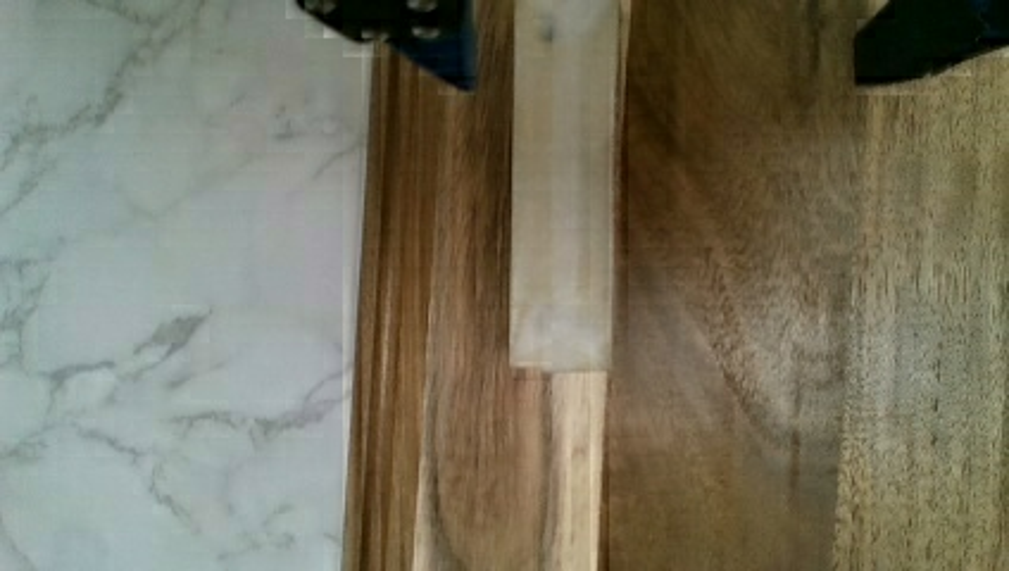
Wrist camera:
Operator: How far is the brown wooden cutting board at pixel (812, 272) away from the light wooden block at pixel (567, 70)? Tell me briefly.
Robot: About 10.0 centimeters, straight-line.
